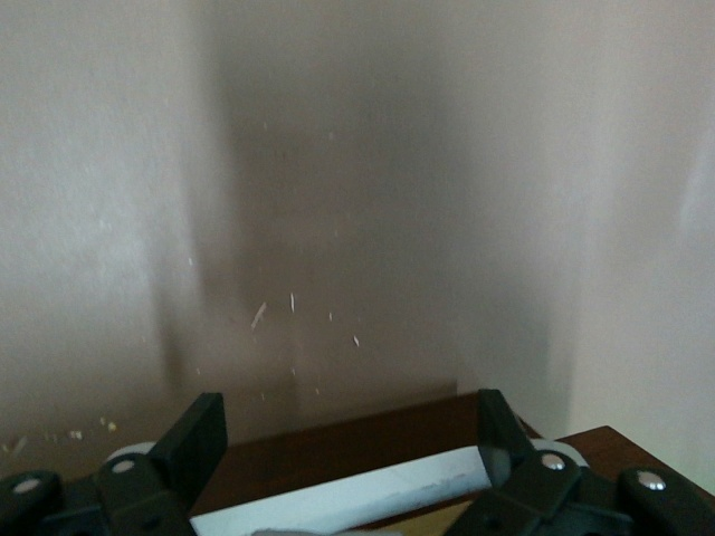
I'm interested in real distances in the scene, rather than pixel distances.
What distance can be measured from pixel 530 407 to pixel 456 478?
18.0cm

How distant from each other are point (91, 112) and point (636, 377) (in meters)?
0.435

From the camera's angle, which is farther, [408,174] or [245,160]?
[408,174]

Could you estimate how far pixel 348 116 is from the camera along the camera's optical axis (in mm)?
247

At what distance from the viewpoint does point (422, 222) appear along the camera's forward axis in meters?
0.276

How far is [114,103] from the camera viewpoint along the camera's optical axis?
0.695 feet

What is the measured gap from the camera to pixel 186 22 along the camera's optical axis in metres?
0.213

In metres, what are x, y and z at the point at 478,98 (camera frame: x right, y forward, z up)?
(0.073, 0.267, 0.108)

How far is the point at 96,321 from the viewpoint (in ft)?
0.763

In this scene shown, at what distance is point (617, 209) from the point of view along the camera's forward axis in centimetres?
31.9

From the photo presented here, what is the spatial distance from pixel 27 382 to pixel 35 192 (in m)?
0.102

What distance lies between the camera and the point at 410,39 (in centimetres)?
24.6

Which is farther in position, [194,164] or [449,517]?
[194,164]

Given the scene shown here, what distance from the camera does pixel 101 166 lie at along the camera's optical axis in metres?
0.217

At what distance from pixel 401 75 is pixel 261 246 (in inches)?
5.03

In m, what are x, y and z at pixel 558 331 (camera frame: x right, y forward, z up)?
(0.151, 0.330, -0.045)

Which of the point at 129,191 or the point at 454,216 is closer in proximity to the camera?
the point at 129,191

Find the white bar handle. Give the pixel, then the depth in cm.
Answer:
(359, 495), 17.8 cm
